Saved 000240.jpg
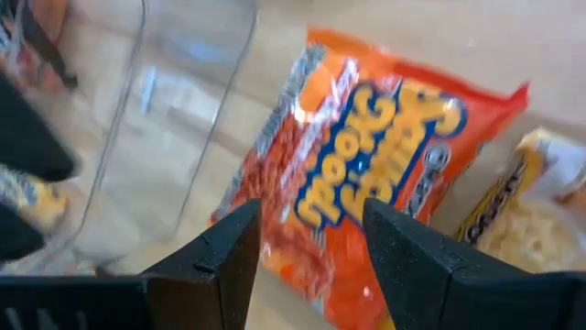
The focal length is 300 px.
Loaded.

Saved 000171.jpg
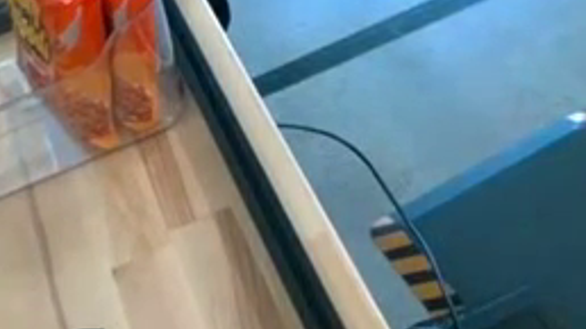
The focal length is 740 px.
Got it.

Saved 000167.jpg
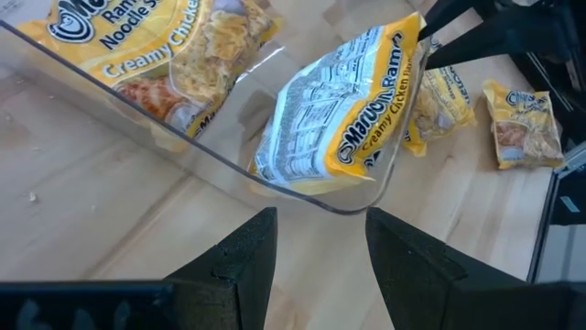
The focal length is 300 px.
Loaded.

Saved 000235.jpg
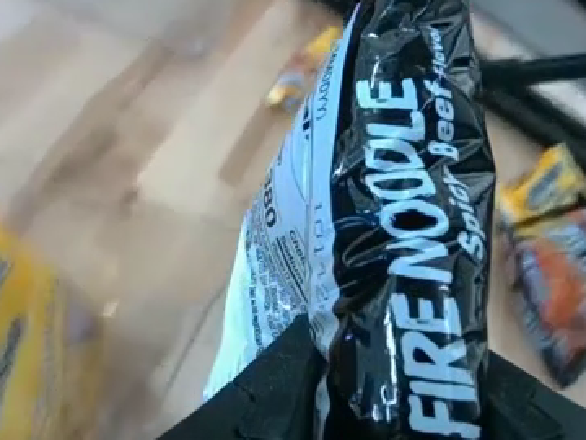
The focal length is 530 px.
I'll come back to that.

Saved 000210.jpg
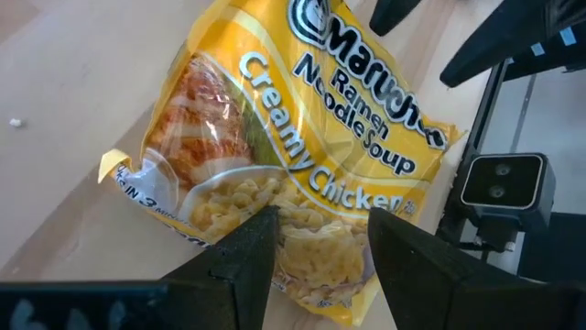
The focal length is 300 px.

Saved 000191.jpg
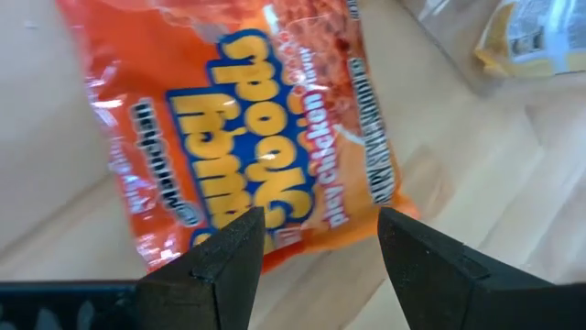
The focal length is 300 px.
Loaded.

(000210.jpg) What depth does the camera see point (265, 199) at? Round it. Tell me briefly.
It's about 10 cm away.
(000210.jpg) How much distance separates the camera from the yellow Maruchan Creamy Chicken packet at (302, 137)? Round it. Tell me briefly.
10 cm or so.
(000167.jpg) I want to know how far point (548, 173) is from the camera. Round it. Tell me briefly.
The camera is 45 cm from point (548, 173).
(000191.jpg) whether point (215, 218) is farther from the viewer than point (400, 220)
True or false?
true
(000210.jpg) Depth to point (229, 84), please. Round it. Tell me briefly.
The camera is 9 cm from point (229, 84).
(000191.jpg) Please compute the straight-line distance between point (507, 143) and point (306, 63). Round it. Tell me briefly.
Straight line: 18 cm.
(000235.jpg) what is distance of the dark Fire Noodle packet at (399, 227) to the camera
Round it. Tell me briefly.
8 cm or so.
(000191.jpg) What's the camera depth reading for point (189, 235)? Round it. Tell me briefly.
It's about 11 cm away.
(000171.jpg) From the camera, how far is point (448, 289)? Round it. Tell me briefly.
Its depth is about 126 cm.
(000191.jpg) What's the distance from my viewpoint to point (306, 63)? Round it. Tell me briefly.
Roughly 12 cm.
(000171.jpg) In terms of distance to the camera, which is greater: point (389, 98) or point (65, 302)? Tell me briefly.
Point (389, 98), by depth.
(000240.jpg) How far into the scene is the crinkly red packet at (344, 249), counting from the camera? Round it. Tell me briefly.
Depth: 14 cm.
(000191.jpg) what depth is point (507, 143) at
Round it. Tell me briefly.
Estimated at 22 cm.
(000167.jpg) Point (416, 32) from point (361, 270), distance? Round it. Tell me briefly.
Around 20 cm.
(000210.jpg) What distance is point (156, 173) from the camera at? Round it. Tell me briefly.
9 cm.
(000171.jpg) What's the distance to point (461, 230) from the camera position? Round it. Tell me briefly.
It's roughly 136 cm from the lens.
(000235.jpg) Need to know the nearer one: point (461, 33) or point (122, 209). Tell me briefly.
It looks like point (461, 33) is nearer.
